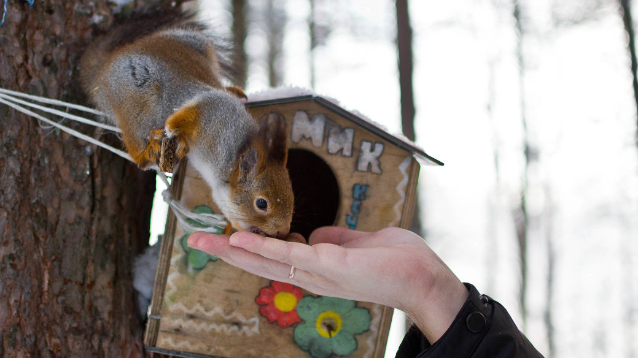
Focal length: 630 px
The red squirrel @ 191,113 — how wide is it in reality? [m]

0.090

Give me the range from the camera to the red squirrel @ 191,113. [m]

0.407

